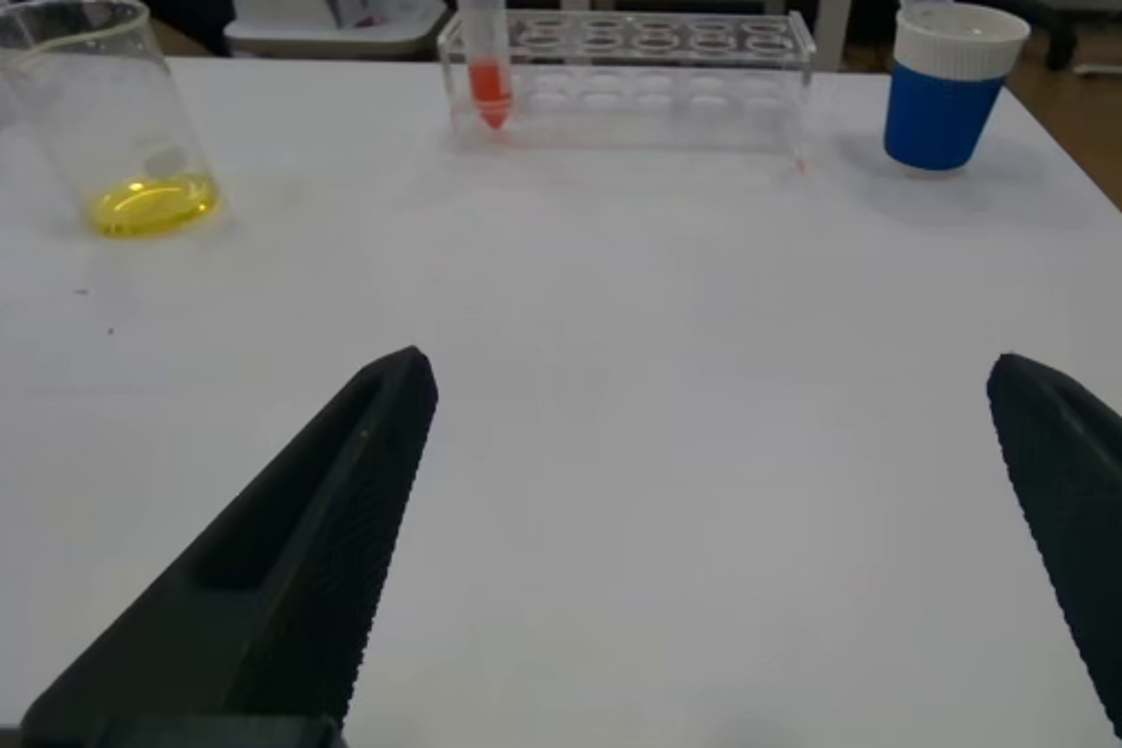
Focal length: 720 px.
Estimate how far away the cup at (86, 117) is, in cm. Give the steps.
Physical span ≈ 7.5 cm
Opposite edges: (43, 145), (166, 67)
Span in the image = √((166 − 43)² + (145 − 67)²) = 146 px
Distance = focal length × physical span ÷ span in the image = 720 × 7.5 ÷ 146 = 37.0 cm
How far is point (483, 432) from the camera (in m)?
0.308
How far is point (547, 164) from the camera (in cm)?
48.9
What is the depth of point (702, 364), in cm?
34.3
